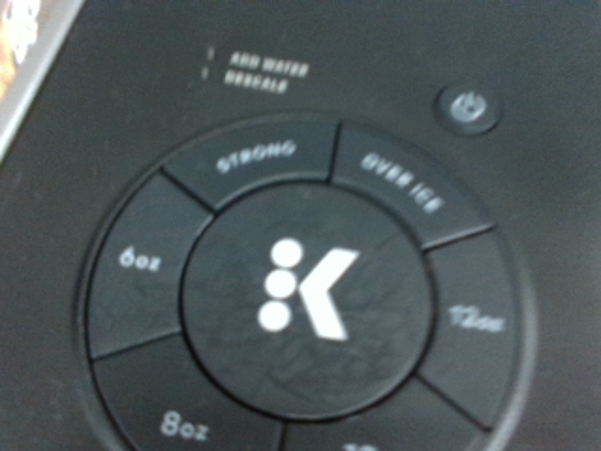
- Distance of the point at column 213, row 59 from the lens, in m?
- About 0.112 meters
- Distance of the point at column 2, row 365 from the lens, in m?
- About 0.082 meters
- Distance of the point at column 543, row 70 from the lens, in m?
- About 0.118 meters
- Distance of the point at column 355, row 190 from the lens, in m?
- About 0.100 meters
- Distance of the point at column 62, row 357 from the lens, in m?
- About 0.083 meters
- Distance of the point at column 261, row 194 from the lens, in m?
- About 0.098 meters
